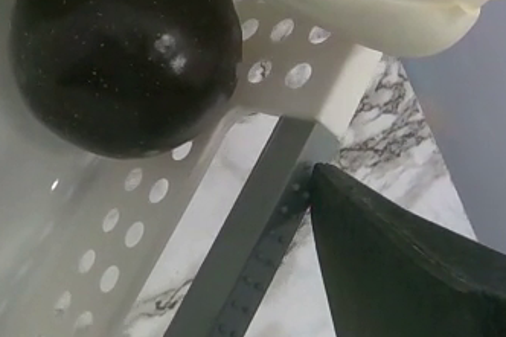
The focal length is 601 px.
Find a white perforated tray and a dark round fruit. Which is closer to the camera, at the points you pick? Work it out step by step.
White perforated tray: pixel (25, 238), depth ≈ 19.9 cm
Dark round fruit: pixel (124, 54), depth ≈ 14.2 cm
Depths: 14.2 < 19.9
Answer: dark round fruit
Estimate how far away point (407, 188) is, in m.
0.29
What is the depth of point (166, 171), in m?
0.17
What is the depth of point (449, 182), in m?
0.31
